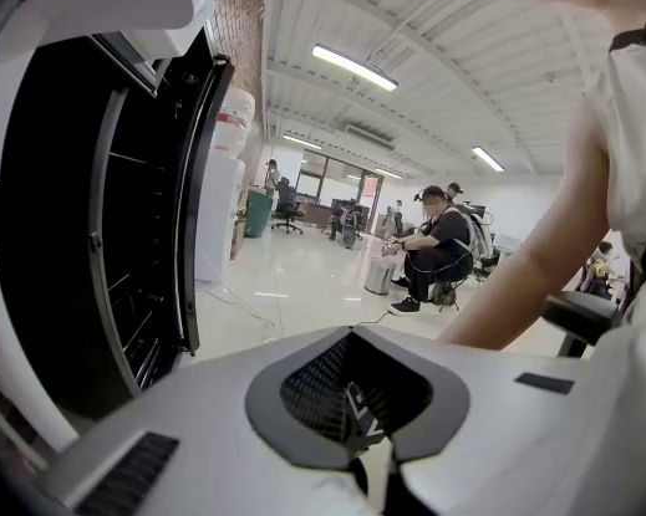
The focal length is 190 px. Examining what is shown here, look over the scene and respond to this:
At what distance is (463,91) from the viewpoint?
66.59 inches

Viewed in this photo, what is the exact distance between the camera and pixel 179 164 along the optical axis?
428 millimetres

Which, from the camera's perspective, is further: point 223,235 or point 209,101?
point 223,235

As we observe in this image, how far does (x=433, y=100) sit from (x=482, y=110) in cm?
84.5

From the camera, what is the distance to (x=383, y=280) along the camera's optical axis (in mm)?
1930

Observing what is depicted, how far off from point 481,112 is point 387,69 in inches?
68.60

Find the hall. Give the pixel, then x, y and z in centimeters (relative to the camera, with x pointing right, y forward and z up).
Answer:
[437,249], at (103.5, 153.1, 6.4)

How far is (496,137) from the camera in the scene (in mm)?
2311

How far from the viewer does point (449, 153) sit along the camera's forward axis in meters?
3.434

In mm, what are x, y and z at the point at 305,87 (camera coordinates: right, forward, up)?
(-381, 2624, 3059)

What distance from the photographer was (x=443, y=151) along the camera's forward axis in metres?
3.403

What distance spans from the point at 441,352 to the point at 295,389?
0.201 ft

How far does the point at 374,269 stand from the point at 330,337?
196.9 cm

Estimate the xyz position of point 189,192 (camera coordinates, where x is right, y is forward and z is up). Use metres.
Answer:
(-0.394, 0.475, 0.183)

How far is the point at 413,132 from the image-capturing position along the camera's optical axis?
3112 millimetres

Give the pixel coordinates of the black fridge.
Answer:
(143, 256)

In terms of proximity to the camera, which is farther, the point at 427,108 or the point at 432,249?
the point at 427,108

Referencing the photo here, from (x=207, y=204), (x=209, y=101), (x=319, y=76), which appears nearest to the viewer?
(x=209, y=101)

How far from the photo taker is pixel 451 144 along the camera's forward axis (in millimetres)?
3235
